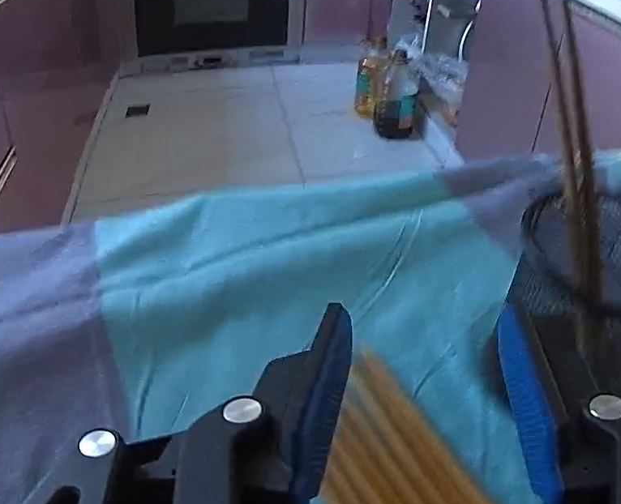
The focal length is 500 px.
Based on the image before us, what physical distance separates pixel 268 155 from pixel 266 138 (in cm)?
11.0

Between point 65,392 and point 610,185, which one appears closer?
point 65,392

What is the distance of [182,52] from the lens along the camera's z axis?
218.2 centimetres

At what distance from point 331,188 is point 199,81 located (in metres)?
2.017

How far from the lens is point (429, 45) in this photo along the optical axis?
1.655 metres

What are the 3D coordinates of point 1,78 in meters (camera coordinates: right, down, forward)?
(-0.693, -0.334, 0.883)

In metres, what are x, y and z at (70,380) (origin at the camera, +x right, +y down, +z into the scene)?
(-0.128, 0.069, 0.235)

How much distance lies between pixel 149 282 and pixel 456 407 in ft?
0.602

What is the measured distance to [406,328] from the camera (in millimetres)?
273

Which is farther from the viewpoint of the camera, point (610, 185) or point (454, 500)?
point (610, 185)

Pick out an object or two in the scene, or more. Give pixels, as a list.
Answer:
- holder (614, 269)

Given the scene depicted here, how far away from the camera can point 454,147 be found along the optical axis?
1.590 metres

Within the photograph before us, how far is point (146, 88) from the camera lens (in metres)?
2.109

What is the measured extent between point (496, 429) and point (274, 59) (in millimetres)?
2311

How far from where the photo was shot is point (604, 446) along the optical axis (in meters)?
0.066

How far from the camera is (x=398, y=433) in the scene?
0.226 meters

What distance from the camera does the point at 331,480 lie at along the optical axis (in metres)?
0.209

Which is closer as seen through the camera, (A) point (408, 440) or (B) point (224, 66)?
(A) point (408, 440)
